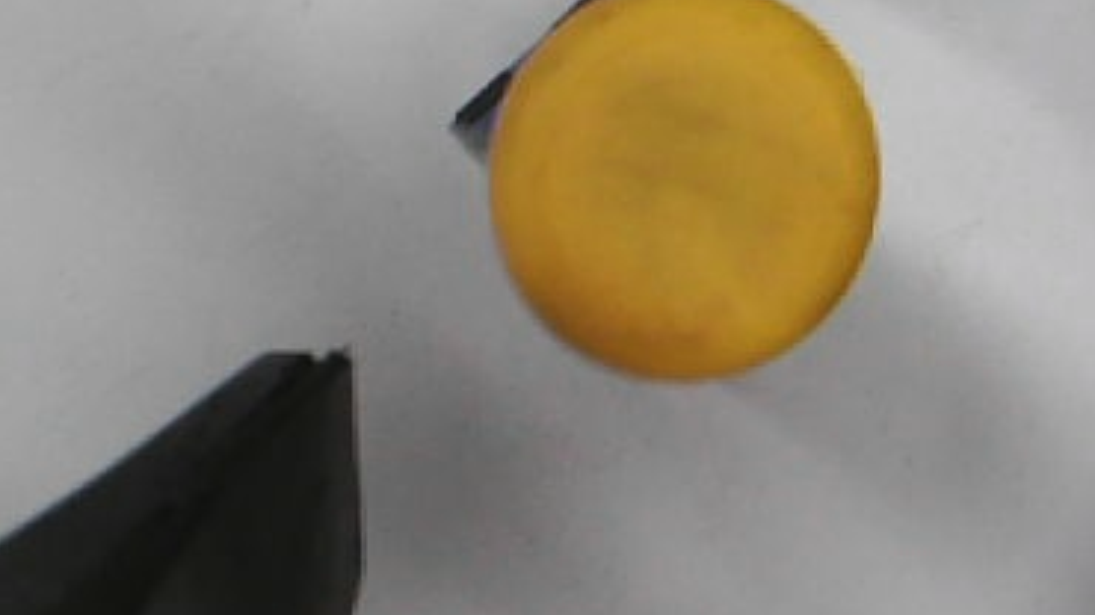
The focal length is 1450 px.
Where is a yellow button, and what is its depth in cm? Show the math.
Position in the image: (682, 149)
Edges: (492, 178), (877, 178)
Size in the image = 877 − 492 = 385 px
Real size ≈ 3.8 cm
Depth = focal length × real size ÷ size in the image = 1450 × 3.8 ÷ 385 = 14.3 cm
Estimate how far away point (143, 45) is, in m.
0.202
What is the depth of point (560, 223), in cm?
13.7
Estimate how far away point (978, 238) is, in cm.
22.5
